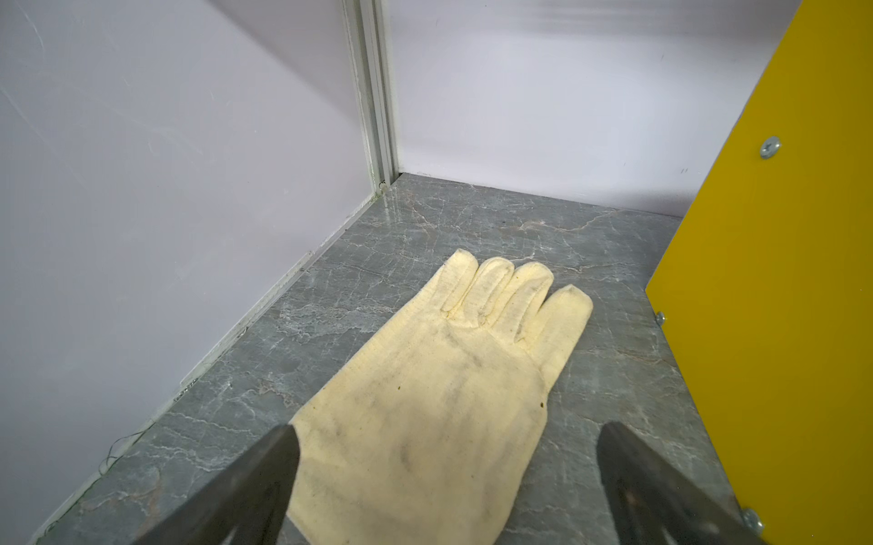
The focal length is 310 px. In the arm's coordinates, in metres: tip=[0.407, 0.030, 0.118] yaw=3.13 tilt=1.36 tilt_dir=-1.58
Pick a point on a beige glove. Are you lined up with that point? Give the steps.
Beige glove: at (419, 430)
Spot straight below the gripper: (441, 536)
Offset right in the image ≈ -0.013 m
Offset up in the image ≈ 0.050 m
Image right, in the arm's axes = (cos(yaw), sin(yaw)) = (cos(3.13), sin(3.13)) = (-1.000, 0.012)
Image up, in the arm's axes = (-sin(yaw), cos(yaw)) = (-0.012, -1.000)
Move = offset right × image right + offset up × image up = -0.013 × (-1.000, 0.012) + 0.050 × (-0.012, -1.000) = (0.012, -0.050) m
New position = tip + move = (0.407, 0.030) + (0.012, -0.050) = (0.419, -0.020) m
Distance to move = √(0.012² + (-0.050)²) = 0.051 m
Lined up (within 0.02 m)? 0.051 ≥ 0.02, so no
